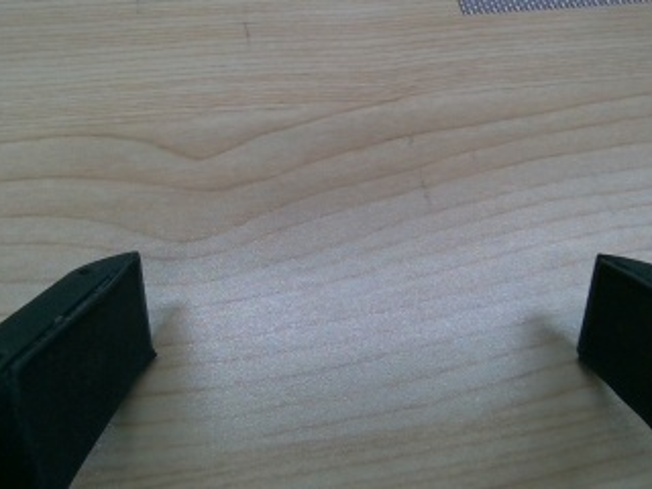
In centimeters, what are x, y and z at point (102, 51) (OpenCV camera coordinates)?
(-7.5, -6.5, 14.7)

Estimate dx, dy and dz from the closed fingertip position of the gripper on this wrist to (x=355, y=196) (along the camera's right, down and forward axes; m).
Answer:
(-0.001, -0.020, 0.011)

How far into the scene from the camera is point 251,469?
0.307 feet

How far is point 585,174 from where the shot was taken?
0.421 feet

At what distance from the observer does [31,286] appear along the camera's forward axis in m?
0.11

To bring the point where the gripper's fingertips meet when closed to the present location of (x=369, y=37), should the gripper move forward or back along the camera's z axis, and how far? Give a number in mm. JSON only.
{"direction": "forward", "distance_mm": 39}

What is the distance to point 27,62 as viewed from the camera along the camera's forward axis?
0.473ft

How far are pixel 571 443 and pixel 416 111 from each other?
0.322 ft

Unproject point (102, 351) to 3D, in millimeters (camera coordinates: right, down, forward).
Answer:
(-37, 18, 72)

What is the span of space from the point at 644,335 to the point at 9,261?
143 mm

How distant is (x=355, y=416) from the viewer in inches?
3.88

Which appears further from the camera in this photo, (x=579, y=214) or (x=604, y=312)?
(x=579, y=214)

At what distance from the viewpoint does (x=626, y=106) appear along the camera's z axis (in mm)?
139

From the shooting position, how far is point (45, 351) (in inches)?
2.35

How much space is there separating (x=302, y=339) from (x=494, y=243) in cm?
5.7

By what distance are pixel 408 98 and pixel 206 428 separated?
110 mm

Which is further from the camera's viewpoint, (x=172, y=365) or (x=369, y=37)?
(x=369, y=37)

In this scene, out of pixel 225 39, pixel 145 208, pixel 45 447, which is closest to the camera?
pixel 45 447

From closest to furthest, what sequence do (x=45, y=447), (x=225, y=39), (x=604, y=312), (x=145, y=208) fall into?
(x=45, y=447), (x=604, y=312), (x=145, y=208), (x=225, y=39)

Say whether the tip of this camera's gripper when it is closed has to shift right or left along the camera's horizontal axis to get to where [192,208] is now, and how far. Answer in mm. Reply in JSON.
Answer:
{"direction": "left", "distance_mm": 46}

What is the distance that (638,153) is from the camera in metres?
0.13

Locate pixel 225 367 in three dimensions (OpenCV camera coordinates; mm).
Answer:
(-24, 29, 103)

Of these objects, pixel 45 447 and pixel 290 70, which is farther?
pixel 290 70

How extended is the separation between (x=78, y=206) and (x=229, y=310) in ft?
0.17

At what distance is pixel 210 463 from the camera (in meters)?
0.09

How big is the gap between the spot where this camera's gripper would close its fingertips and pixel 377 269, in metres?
0.004

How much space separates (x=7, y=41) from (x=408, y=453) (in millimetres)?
179
